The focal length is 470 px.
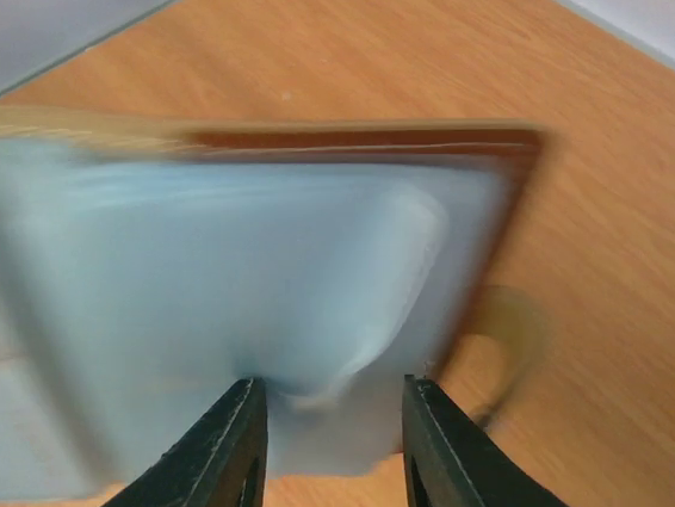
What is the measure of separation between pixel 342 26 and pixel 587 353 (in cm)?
39.5

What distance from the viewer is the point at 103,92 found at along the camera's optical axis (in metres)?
0.47

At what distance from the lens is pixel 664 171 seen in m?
0.41

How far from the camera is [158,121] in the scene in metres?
0.45

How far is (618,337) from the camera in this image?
0.35m

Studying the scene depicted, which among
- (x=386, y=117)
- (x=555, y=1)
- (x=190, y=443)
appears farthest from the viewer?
(x=555, y=1)

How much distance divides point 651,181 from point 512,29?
215mm

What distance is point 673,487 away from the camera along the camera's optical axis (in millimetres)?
309

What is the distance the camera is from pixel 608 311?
0.36m

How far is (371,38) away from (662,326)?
1.234 feet

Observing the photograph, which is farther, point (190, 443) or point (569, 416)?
point (569, 416)

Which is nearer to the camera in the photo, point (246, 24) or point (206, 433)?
point (206, 433)

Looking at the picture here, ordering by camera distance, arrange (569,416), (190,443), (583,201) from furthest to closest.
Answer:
1. (583,201)
2. (569,416)
3. (190,443)

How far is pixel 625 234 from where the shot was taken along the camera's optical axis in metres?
0.39

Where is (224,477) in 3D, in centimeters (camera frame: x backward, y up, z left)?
(-6.6, -3.1, 1.6)

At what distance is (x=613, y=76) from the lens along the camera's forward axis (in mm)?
461

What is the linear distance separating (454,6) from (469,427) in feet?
1.78

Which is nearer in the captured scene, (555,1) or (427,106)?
(427,106)

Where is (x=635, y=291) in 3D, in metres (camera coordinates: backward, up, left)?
(-0.366, -0.030, -0.232)

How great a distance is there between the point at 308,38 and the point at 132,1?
24.9 centimetres

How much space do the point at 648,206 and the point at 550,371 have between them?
0.579 ft

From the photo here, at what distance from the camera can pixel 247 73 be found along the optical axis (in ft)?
1.55

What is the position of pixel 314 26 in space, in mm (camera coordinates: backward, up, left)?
(-499, 246, 25)
